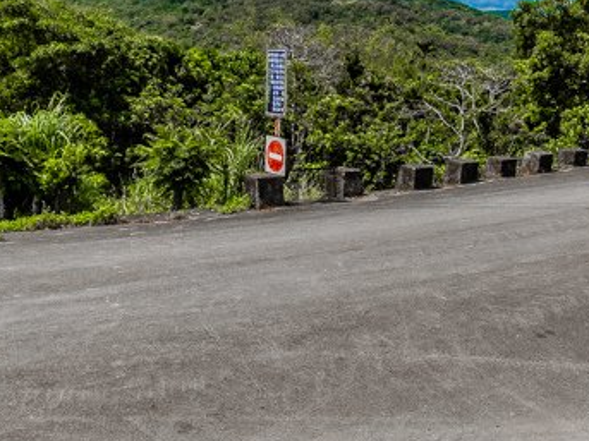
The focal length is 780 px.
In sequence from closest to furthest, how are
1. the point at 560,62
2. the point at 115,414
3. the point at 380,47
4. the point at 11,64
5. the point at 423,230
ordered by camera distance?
the point at 115,414, the point at 423,230, the point at 11,64, the point at 560,62, the point at 380,47

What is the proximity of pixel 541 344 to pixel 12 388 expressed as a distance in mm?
3665

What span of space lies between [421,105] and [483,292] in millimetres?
16069

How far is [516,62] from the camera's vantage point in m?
24.5

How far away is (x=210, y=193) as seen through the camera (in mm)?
12853

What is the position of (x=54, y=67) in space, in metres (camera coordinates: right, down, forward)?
(-5.36, -3.51, 18.10)

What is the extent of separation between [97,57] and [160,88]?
161cm

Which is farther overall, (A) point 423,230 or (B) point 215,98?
(B) point 215,98

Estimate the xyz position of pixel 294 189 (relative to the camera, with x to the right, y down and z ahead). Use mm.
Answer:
(48, -718, 17293)

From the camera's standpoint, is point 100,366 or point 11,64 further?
point 11,64

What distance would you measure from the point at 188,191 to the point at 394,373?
762 centimetres

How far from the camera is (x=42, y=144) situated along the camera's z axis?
41.1 feet

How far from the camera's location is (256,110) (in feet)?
63.3

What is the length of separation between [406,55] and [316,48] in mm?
8370

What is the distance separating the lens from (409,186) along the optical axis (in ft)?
39.4

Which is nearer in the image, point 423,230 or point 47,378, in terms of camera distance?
point 47,378

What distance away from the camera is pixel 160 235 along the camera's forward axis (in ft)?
29.1

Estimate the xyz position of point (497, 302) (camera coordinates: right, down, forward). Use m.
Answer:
(1.75, 0.69, 6.74)

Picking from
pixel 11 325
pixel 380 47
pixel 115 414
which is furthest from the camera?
pixel 380 47

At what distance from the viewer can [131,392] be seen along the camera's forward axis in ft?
16.5

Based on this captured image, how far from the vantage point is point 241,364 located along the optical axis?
543 cm

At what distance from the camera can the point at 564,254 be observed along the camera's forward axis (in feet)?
26.7

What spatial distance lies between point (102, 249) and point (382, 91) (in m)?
14.5
